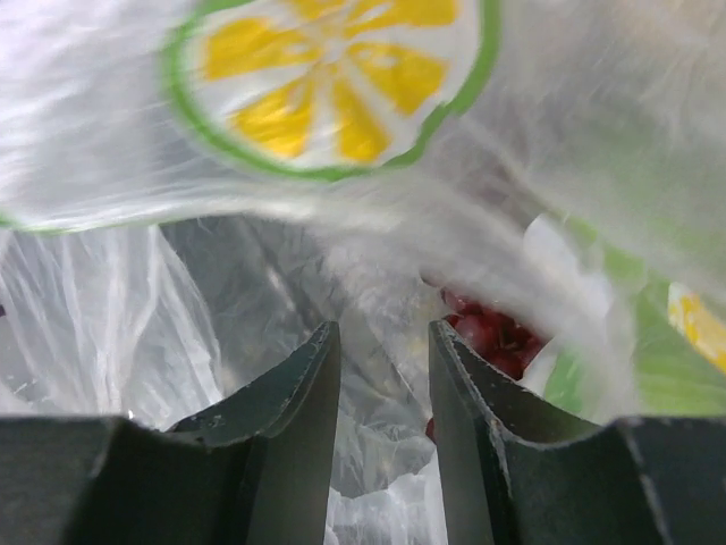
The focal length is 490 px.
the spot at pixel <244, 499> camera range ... 5.6 cm
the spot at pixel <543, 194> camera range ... 15.6 cm
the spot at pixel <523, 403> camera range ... 8.2 cm
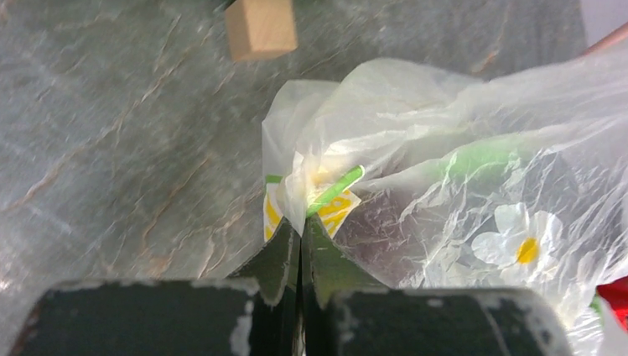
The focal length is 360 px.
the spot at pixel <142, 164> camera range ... 19.4 cm
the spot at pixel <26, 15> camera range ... 16.1 cm
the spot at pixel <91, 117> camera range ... 17.9 cm
